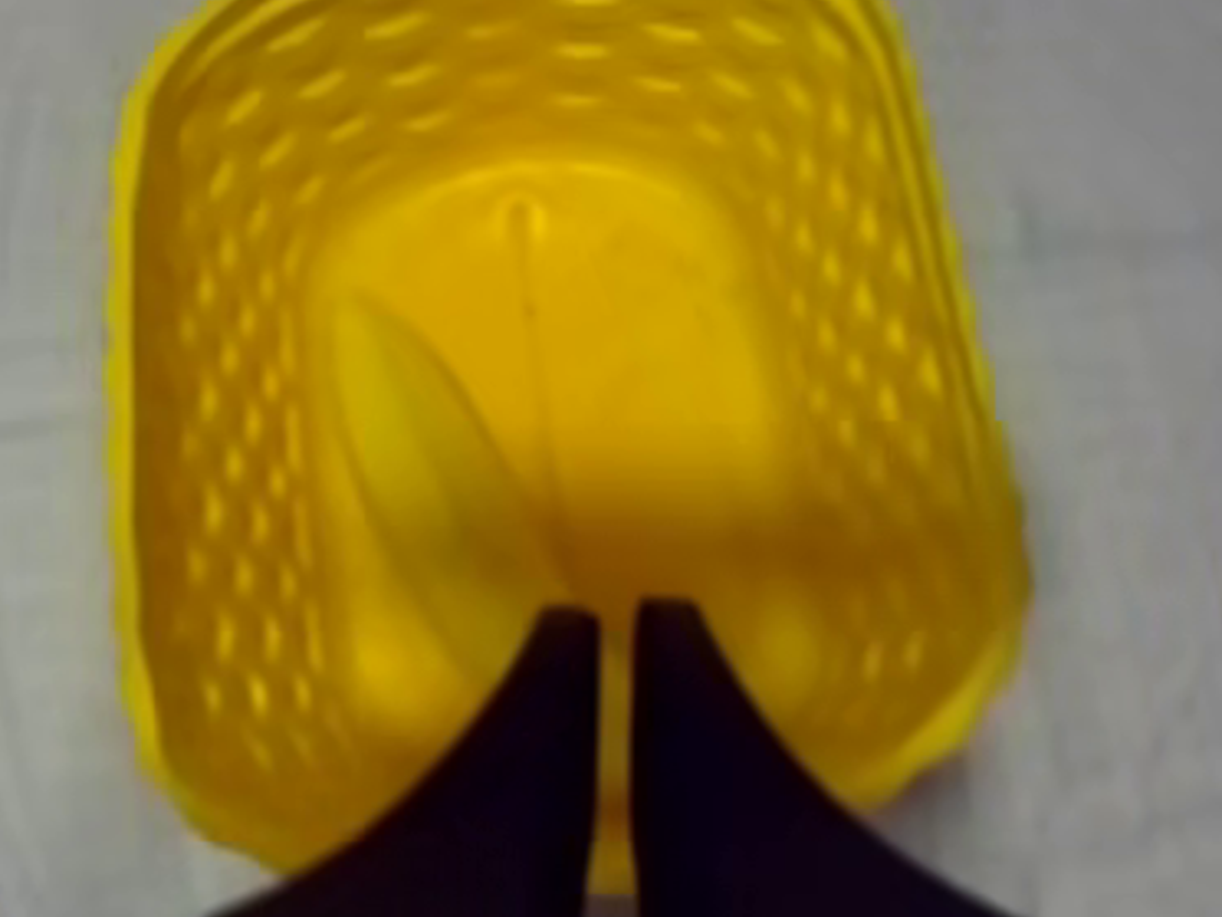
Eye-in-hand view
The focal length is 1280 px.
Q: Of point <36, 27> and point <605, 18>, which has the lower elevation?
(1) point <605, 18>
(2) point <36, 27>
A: 2
